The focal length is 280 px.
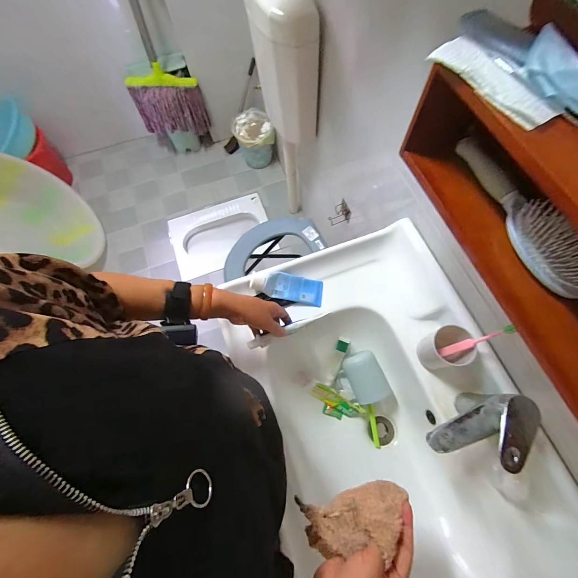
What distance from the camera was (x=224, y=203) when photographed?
175.1 centimetres

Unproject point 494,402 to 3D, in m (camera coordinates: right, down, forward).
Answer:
(0.324, 0.179, 0.446)

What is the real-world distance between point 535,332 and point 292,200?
5.355ft

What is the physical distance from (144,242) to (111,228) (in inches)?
9.96

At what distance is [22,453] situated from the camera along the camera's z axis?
0.128 metres

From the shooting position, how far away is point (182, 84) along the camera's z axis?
153.2 centimetres

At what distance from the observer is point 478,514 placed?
52.8 centimetres

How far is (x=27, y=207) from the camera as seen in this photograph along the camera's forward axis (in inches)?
55.69

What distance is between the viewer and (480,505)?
1.753 ft

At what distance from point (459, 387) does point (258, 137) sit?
5.182 ft

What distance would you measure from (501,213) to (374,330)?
0.367 meters

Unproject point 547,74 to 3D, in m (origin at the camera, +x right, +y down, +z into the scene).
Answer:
(0.228, -0.190, 0.250)

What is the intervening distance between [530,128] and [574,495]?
0.566 m

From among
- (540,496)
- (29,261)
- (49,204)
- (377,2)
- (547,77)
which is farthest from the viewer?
(49,204)

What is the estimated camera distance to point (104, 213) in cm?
178.9

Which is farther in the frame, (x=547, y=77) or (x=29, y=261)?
(x=29, y=261)

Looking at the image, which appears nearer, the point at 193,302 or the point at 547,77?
the point at 547,77

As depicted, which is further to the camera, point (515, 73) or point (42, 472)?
point (515, 73)

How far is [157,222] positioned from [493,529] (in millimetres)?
1904

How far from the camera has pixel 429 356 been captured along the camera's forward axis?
55.9cm

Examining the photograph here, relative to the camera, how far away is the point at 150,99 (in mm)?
1542

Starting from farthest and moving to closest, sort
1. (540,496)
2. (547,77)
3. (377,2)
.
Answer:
1. (377,2)
2. (540,496)
3. (547,77)

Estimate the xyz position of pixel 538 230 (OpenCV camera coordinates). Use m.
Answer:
(0.275, -0.065, 0.312)
